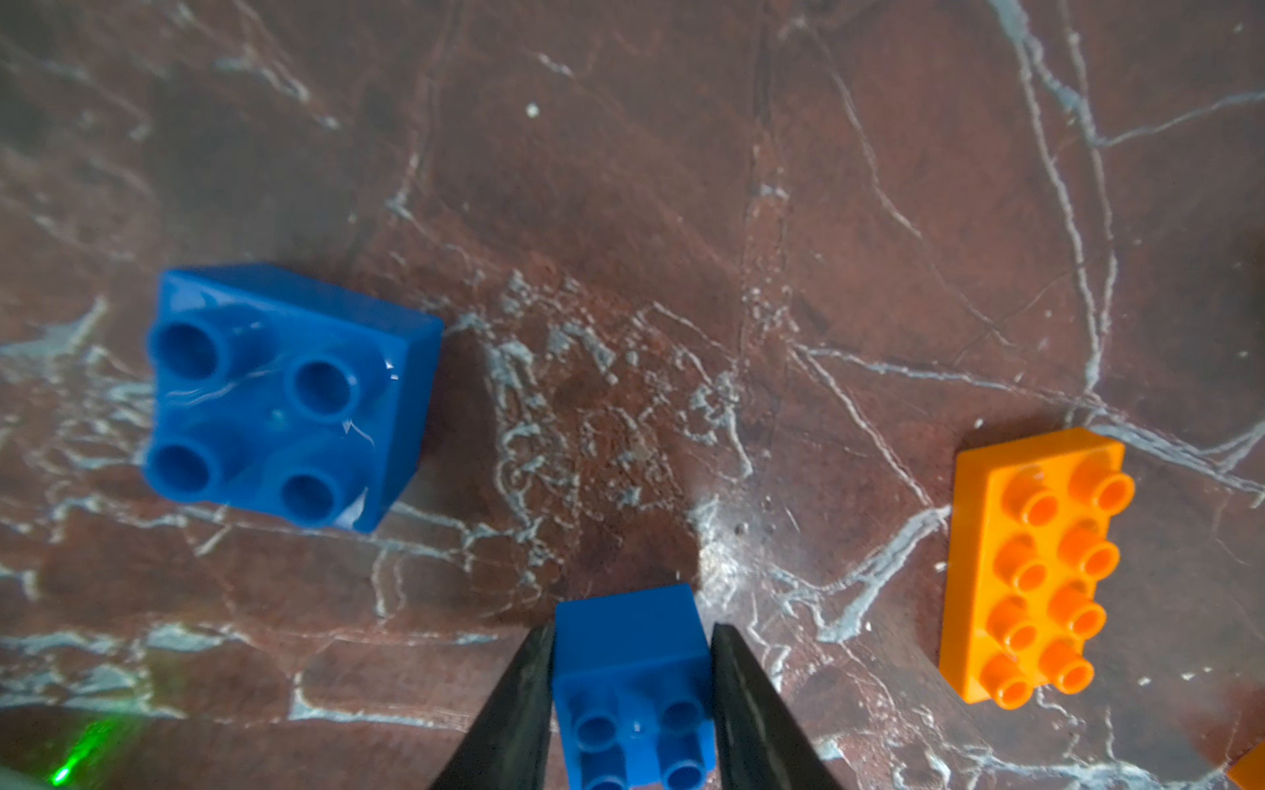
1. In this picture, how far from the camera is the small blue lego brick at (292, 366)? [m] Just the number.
0.058
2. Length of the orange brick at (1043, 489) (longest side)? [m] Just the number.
0.063
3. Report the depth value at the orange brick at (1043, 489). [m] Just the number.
0.092
